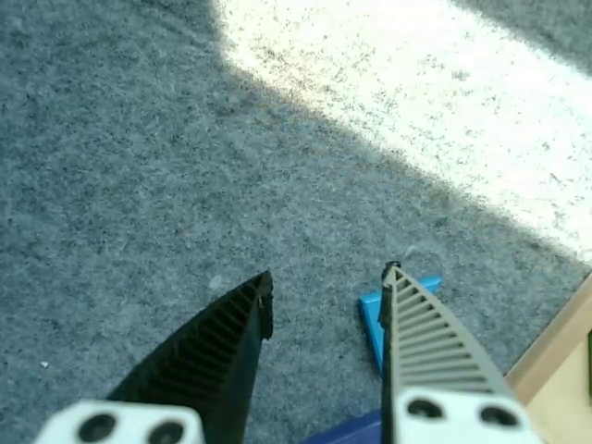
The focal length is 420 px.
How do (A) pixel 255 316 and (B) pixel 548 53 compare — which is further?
(B) pixel 548 53

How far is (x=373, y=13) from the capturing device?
0.174 metres

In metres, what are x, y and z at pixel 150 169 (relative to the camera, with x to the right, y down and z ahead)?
(-0.059, -0.021, 0.169)

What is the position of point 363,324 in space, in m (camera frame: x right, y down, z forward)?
(0.029, 0.043, 0.176)

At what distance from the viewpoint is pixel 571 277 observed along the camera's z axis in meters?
0.183

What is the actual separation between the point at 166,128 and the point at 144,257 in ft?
0.173

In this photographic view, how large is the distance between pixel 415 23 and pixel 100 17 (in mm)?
128

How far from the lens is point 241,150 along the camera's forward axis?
6.73 inches

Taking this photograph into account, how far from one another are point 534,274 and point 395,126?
0.289ft

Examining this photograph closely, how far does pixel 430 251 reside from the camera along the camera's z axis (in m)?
0.177

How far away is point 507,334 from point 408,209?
0.228 feet

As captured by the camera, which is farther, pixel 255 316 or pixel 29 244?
pixel 29 244

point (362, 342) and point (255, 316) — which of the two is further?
point (362, 342)

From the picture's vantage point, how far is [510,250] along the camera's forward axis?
0.591 feet

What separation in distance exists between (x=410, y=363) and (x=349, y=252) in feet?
0.294

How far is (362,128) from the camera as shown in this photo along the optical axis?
0.175 m

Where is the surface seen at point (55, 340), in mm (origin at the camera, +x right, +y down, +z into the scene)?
(-95, 47, 166)

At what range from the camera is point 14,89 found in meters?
0.164

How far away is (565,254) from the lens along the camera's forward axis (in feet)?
0.598

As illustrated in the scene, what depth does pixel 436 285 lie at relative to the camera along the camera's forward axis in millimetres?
169

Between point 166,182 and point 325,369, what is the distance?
0.101m
